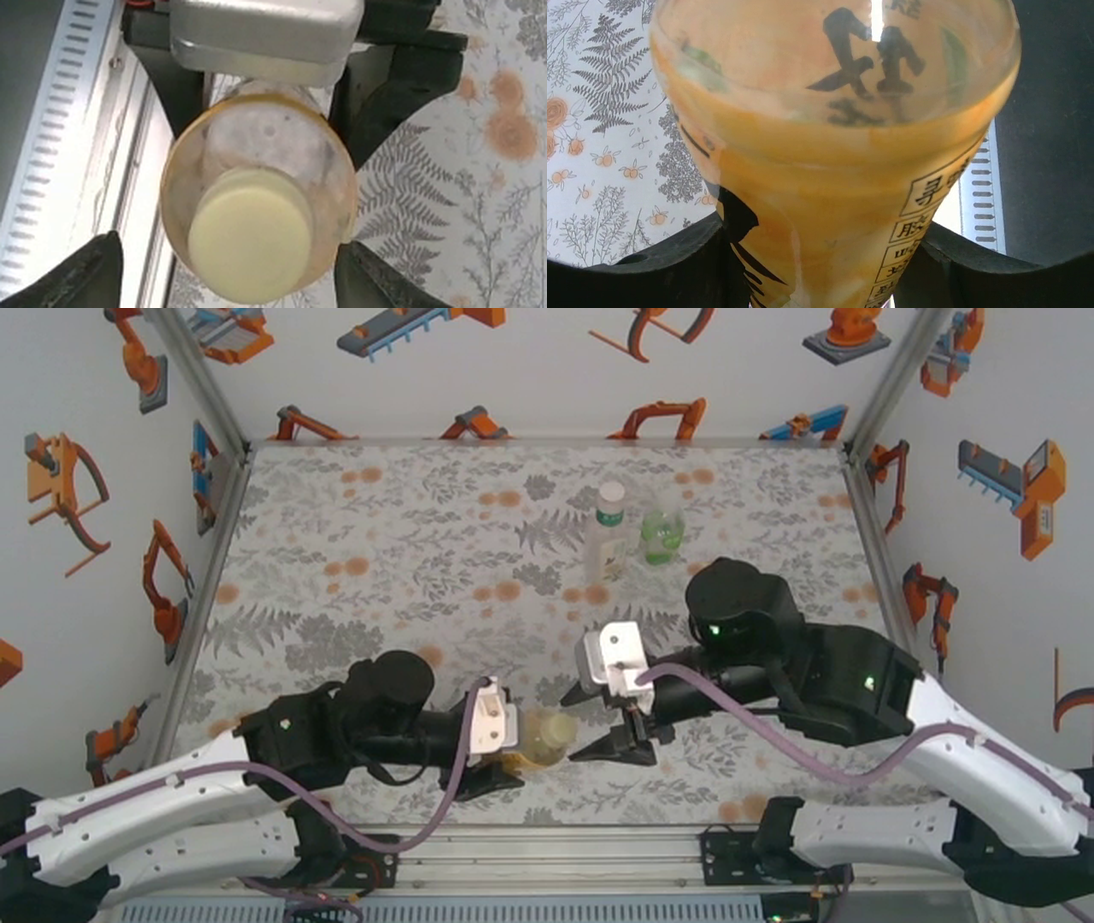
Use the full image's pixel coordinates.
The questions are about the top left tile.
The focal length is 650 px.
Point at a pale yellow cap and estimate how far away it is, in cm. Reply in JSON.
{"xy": [257, 234], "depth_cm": 15.2}
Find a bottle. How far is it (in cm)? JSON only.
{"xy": [201, 165], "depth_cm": 18.2}
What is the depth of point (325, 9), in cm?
13.5
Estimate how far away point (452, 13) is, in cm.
57.4
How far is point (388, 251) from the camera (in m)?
0.504
